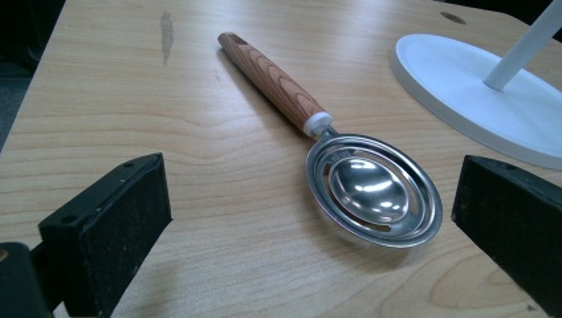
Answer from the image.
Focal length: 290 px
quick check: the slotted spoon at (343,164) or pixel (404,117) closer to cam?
The slotted spoon at (343,164).
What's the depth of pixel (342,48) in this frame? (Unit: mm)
Approx. 291 mm.
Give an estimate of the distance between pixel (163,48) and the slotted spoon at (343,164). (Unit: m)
Approx. 0.160 m.
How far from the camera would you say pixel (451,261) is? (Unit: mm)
Approx. 143 mm.
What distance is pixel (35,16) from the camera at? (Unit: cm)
Approx. 105.6 cm.
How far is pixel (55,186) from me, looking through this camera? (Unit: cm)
Approx. 12.2 cm.
